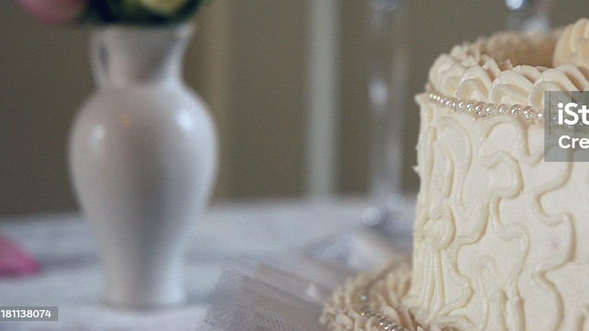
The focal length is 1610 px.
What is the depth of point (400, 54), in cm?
95.6
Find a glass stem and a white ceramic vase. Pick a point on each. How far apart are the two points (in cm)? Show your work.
Glass stem: pixel (386, 106), depth ≈ 75.5 cm
White ceramic vase: pixel (142, 161), depth ≈ 57.0 cm
Difference across the image ≈ 7.9 cm
Depth difference = 75.5 − 57.0 = 18.5 cm
Straight-line distance = √(difference across the image² + depth difference²) = √(7.9² + 18.5²) = 20.1 cm
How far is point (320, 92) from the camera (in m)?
0.973
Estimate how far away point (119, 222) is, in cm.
57.2
